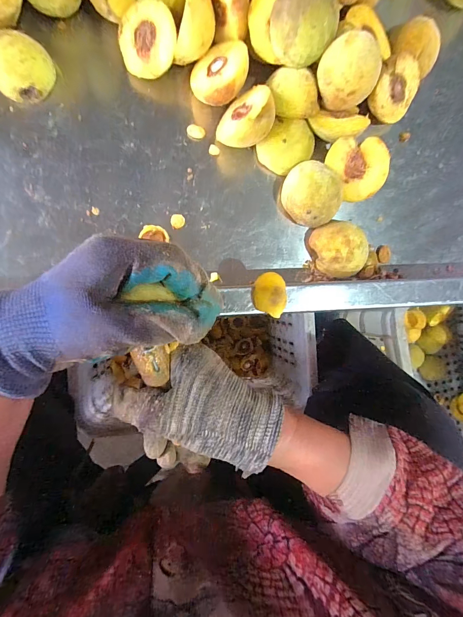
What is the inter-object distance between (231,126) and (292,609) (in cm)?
38.5

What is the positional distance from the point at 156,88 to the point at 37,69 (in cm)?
10.9

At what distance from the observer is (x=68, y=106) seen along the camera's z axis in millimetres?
306

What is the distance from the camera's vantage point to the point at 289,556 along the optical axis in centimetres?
21.9

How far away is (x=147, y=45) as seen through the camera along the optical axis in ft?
0.961

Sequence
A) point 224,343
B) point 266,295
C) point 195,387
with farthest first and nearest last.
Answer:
1. point 224,343
2. point 266,295
3. point 195,387

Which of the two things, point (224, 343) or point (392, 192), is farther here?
point (224, 343)

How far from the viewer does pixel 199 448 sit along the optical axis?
0.194 metres

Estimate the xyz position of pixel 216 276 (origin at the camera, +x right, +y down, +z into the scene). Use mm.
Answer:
(-15, -33, 317)

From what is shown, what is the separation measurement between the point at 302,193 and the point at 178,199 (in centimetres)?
12.5

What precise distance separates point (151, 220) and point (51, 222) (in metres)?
0.095

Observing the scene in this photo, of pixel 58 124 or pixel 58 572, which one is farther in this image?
pixel 58 124

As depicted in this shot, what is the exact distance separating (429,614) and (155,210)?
1.203ft

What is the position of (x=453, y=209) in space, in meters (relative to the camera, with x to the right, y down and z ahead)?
(0.257, -0.114, 0.355)

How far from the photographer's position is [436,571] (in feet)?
0.656

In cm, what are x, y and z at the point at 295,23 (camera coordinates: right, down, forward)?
(5.4, -24.1, 25.8)

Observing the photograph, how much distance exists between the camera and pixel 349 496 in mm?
214

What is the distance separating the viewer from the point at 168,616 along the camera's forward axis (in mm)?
183

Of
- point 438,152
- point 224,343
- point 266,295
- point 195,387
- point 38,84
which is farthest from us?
point 224,343

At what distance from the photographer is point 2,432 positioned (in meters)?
0.195

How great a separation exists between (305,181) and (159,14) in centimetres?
20.4

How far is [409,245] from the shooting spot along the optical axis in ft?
1.146

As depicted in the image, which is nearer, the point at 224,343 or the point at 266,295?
the point at 266,295
